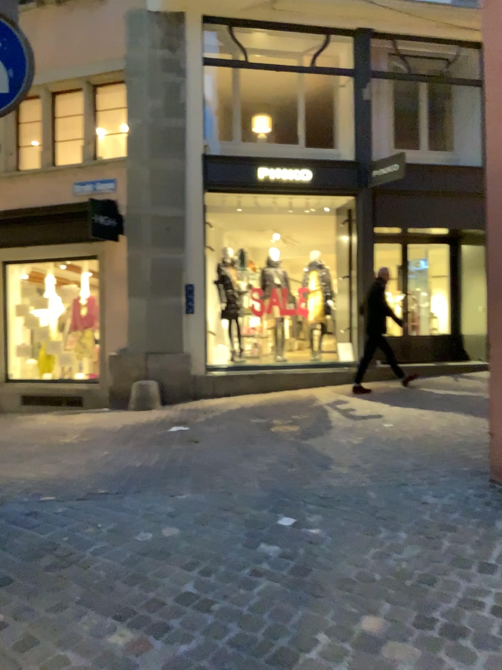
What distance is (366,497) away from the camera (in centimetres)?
328

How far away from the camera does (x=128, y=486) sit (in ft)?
12.2

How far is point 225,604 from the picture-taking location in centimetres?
217

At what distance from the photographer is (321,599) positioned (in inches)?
85.1

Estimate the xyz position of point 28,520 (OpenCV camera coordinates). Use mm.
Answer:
(-1238, 1080, 3158)

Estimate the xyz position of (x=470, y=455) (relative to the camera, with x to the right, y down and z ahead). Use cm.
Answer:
(150, 87, 383)

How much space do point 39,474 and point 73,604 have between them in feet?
6.78

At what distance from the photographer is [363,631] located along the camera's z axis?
1.96 m

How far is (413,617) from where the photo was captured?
202 centimetres

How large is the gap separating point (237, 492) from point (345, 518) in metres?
0.76

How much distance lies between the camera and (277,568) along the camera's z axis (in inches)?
95.4

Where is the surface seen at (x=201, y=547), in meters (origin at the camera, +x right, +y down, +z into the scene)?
(-0.23, 1.04, 2.67)

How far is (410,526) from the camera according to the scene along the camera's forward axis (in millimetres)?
2816

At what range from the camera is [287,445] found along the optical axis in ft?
15.2

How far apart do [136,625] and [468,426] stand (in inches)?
126
